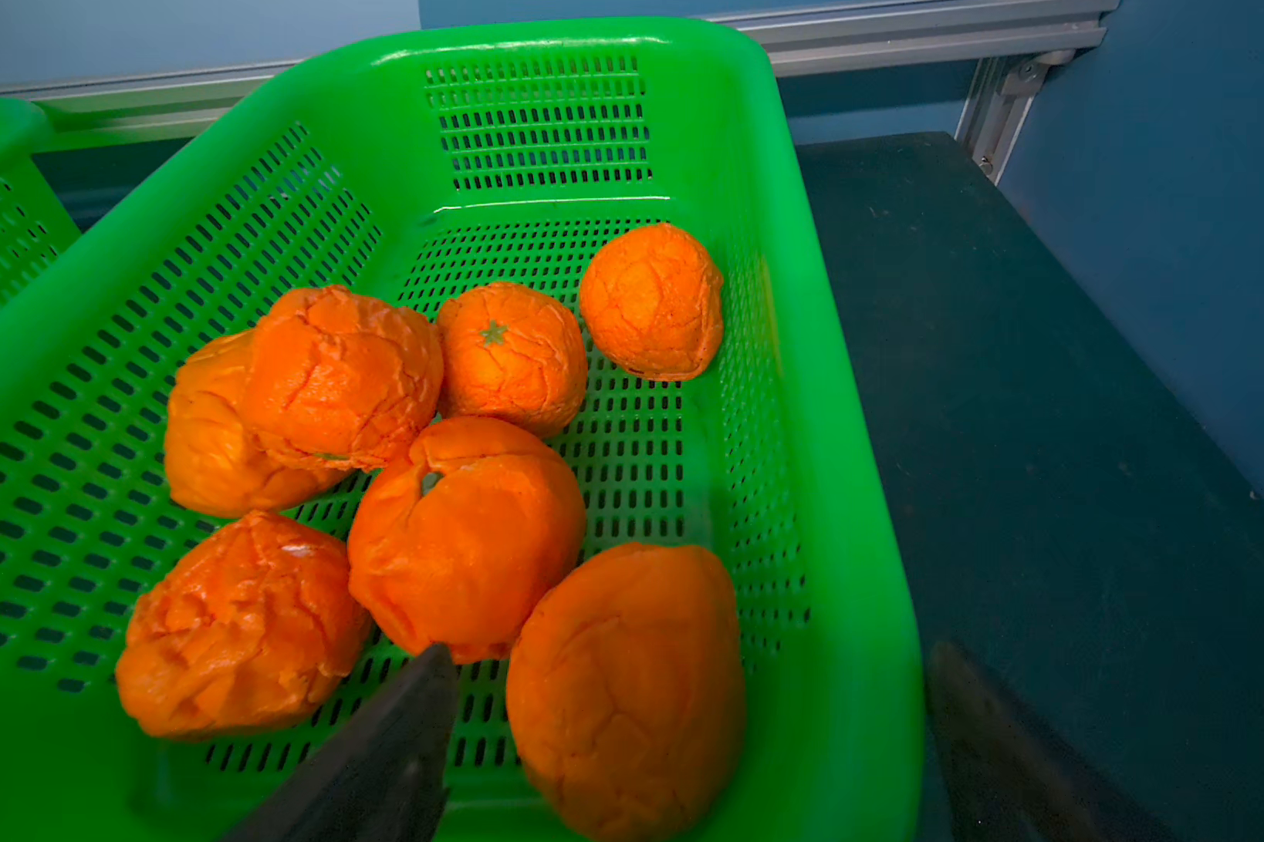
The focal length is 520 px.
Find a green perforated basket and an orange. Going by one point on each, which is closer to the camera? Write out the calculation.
Green perforated basket: pixel (434, 163), depth ≈ 31.9 cm
Orange: pixel (625, 693), depth ≈ 12.1 cm
Compare the depths: 12.1 < 31.9
Closer to the camera: orange
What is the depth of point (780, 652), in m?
0.129
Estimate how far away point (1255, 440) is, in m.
0.250
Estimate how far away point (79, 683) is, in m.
0.167
